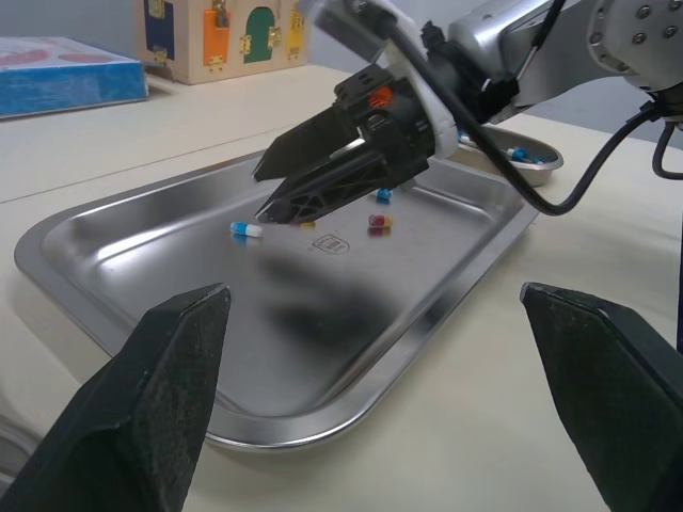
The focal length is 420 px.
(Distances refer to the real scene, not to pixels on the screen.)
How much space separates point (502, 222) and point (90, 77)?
448mm

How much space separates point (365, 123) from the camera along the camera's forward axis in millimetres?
204

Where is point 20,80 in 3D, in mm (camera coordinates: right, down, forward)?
(-310, -170, 399)

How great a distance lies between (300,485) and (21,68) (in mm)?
467

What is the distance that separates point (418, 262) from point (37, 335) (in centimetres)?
20.9

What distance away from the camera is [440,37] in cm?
22.4

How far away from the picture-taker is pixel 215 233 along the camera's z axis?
0.921 ft

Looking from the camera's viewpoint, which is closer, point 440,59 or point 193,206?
point 440,59

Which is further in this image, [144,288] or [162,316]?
[144,288]

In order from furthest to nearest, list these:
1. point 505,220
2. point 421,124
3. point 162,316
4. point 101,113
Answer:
point 101,113 > point 505,220 > point 421,124 > point 162,316

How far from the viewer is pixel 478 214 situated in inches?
13.30

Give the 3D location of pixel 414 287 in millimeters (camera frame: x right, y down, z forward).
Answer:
(43, 18, 250)

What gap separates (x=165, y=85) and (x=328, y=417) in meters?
0.581

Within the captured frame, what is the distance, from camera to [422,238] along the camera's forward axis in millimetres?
301

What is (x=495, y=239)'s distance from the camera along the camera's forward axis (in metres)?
0.252

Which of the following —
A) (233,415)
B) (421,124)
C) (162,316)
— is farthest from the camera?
(421,124)

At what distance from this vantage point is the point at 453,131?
20.2 cm

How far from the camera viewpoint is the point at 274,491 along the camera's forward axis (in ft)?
0.470

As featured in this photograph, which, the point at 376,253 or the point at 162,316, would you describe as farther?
the point at 376,253

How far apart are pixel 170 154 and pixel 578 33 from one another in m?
0.328

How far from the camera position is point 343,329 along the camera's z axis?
8.60 inches

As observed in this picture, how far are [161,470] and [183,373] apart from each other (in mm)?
15

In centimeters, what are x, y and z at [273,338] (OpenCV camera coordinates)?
(-3.5, 4.1, 21.0)
